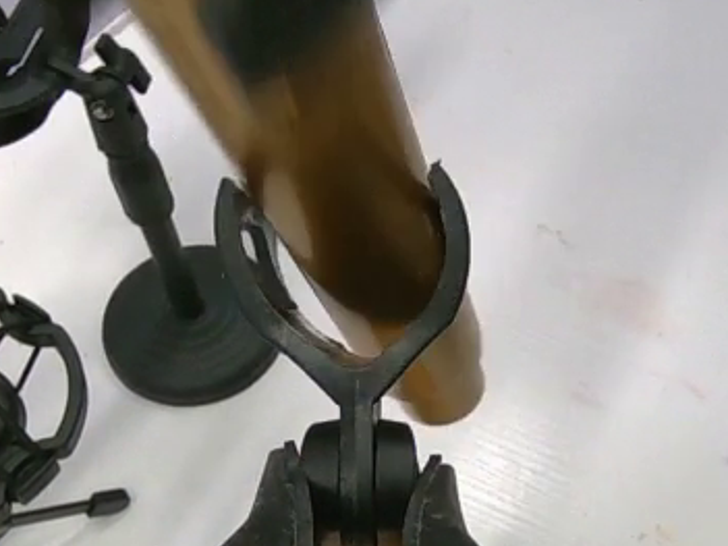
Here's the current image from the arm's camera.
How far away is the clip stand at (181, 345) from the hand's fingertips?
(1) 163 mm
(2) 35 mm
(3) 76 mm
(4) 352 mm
(4)
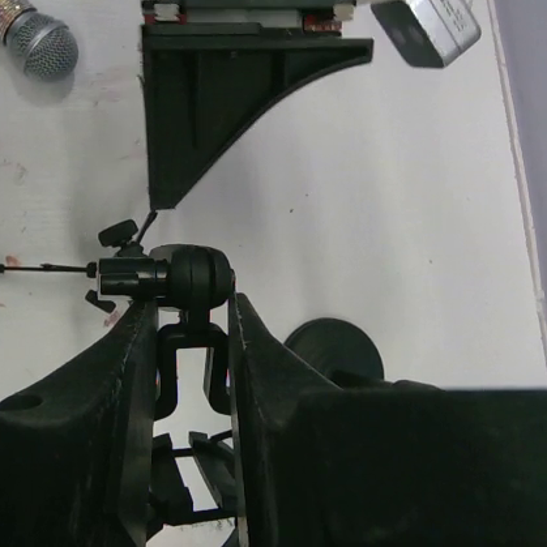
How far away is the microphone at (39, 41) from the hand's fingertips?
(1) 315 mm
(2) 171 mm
(1)
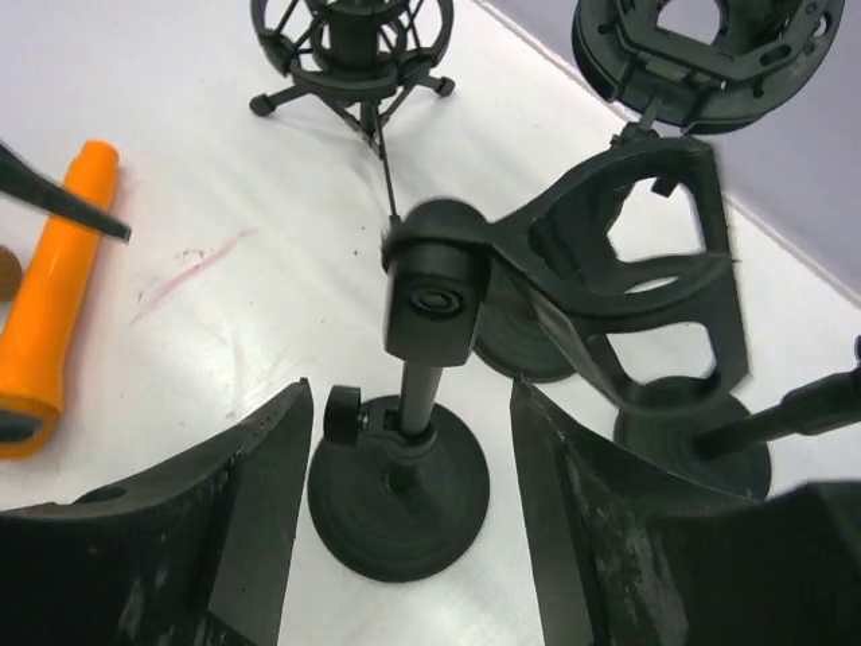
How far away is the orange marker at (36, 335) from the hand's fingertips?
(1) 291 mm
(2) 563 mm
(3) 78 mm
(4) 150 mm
(1)
